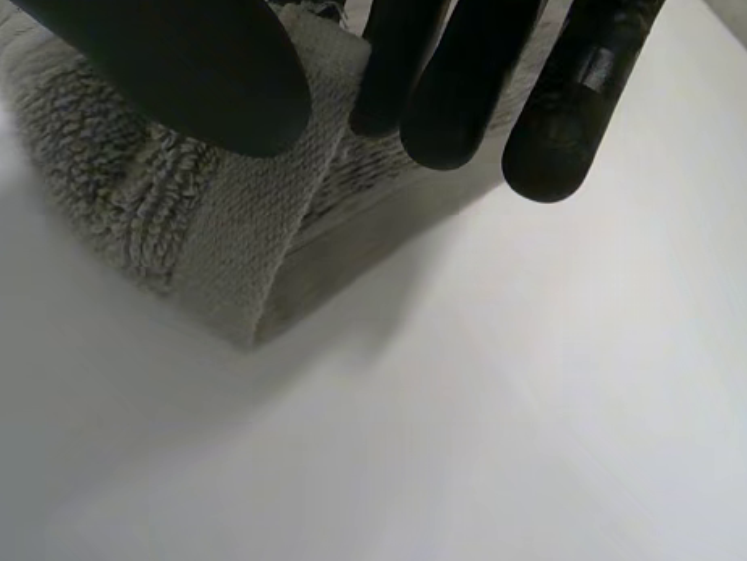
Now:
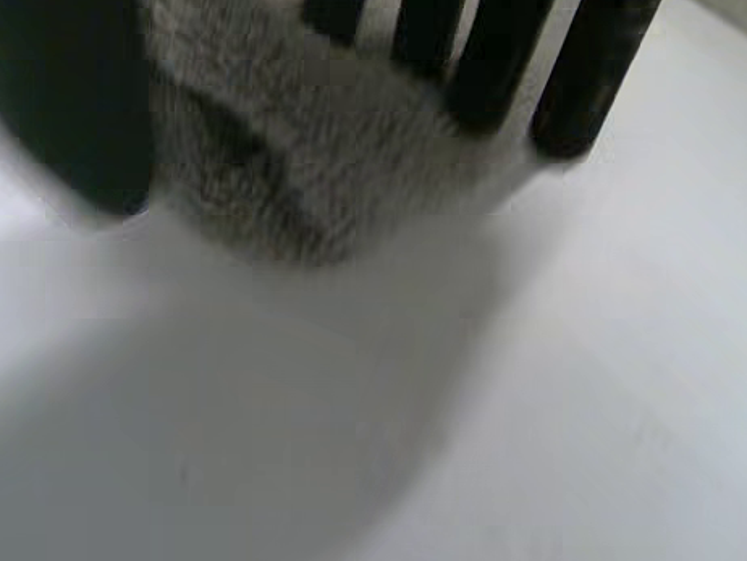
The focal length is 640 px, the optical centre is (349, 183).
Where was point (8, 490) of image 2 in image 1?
out of view
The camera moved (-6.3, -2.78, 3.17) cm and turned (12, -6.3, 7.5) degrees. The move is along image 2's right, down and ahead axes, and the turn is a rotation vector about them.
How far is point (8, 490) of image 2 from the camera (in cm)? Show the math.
Match in image 1: out of view, so can't triangulate
Depth by eye ≈ 15.8 cm
